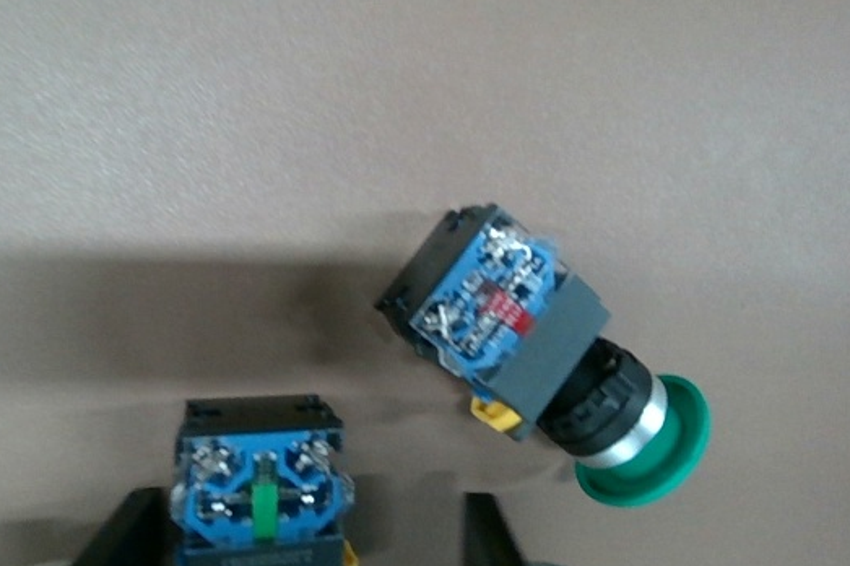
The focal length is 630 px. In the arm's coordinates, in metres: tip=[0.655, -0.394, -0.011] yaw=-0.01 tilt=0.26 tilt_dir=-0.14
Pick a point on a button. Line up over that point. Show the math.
Button: at (267, 506)
Going straight down, the gripper lands at: (311, 516)
Offset right in the image ≈ -0.015 m
Offset up in the image ≈ 0.023 m
Image right, in the arm's axes = (cos(yaw), sin(yaw)) = (cos(-0.01), sin(-0.01)) = (1.000, -0.010)
Image up, in the arm's axes = (-sin(yaw), cos(yaw)) = (0.010, 1.000)
Move = offset right × image right + offset up × image up = -0.015 × (1.000, -0.010) + 0.023 × (0.010, 1.000) = (-0.015, 0.023) m
New position = tip + move = (0.655, -0.394) + (-0.015, 0.023) = (0.640, -0.371) m
Length of the move = √((-0.015)² + 0.023²) = 0.027 m
Lined up before moving (within 0.02 m)? 0.027 ≥ 0.02, so no
